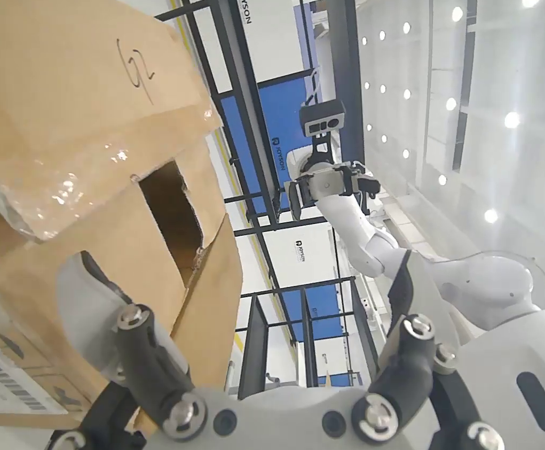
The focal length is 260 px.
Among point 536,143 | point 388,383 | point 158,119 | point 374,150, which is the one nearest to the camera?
point 388,383

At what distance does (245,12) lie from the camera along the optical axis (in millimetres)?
2429

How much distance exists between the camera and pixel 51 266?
11.5cm

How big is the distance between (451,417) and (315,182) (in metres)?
0.374

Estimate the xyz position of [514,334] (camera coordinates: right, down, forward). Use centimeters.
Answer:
(33.5, 14.9, 31.5)

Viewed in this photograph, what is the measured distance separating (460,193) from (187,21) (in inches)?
205.83

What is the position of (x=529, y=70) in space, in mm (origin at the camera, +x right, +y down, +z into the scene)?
(3699, -2250, 3382)

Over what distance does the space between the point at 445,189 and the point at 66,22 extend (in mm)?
6182

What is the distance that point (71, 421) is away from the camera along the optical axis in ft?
0.448

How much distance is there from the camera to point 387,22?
4757 millimetres

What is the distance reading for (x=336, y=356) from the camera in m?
4.149

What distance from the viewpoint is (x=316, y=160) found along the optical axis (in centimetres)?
47.4

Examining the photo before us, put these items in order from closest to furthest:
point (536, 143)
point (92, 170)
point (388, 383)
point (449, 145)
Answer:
point (388, 383)
point (92, 170)
point (536, 143)
point (449, 145)

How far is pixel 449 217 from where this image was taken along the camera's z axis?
5.150 m

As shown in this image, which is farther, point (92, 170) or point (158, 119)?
point (158, 119)

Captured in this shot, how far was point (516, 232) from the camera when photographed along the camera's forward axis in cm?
411.9

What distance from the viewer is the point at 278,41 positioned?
2.534m

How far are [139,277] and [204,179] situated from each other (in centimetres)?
18.1

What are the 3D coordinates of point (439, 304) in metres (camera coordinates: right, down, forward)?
(0.064, 0.030, 0.093)

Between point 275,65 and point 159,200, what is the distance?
9.160 feet

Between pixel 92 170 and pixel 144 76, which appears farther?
pixel 144 76

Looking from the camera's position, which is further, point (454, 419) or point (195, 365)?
point (195, 365)

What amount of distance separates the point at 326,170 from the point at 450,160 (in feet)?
18.276
